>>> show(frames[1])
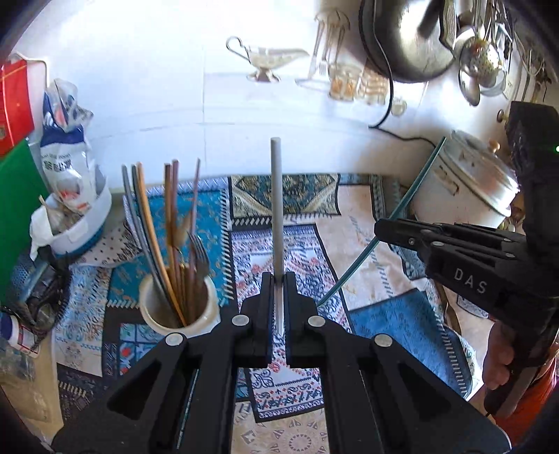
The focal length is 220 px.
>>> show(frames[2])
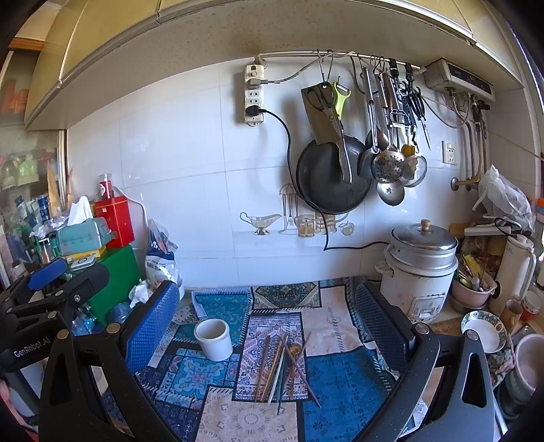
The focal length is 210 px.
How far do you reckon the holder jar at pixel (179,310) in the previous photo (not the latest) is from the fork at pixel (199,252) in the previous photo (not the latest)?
Around 3.4 inches
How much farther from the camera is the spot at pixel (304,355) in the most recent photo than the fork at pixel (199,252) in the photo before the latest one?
9.9 inches
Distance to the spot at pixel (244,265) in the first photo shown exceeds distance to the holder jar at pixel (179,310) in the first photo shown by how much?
Around 5.0 inches
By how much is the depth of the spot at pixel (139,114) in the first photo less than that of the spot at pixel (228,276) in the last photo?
18.2 inches
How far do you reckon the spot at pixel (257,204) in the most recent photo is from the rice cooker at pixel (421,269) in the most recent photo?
Around 20.7 inches
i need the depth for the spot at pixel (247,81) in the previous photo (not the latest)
Around 11.5 inches
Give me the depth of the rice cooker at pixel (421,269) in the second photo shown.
Around 16.9 inches
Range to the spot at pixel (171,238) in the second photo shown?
Around 28.6 inches
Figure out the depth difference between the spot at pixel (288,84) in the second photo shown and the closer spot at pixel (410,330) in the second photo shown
Around 18.9 inches
